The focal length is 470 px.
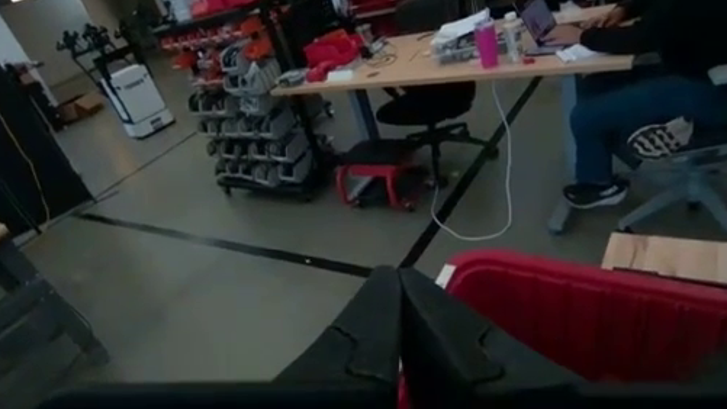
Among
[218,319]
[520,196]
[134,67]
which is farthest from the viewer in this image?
[134,67]

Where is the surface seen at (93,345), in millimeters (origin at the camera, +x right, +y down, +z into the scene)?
(-1231, 646, 2094)

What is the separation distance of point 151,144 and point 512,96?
11.578ft

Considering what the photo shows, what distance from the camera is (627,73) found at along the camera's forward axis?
1747 millimetres

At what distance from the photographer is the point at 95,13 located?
5.114 meters

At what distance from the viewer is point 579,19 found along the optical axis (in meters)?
1.995

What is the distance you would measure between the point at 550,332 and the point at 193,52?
9.819ft

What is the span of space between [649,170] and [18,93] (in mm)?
4147

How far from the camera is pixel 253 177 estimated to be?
9.692 ft

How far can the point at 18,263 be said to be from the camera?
1.885 meters

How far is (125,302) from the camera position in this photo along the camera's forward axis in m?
2.499

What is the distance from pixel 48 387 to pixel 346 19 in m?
2.485

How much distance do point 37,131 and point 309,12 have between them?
242.8 cm

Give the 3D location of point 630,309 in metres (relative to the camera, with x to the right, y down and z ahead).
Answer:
(0.258, 0.102, 0.452)

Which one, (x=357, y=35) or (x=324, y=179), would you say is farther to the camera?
(x=324, y=179)

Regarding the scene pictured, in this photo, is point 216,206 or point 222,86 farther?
point 216,206

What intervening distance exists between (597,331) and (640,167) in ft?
5.265

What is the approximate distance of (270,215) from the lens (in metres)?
2.893

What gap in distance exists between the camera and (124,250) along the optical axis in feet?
9.922

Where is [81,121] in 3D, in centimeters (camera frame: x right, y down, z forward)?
(-348.4, -103.2, 573.5)

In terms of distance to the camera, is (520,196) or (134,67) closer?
(520,196)

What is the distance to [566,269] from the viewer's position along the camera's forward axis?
0.478 metres

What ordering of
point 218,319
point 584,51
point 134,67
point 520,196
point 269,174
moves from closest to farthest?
point 584,51 < point 218,319 < point 520,196 < point 269,174 < point 134,67
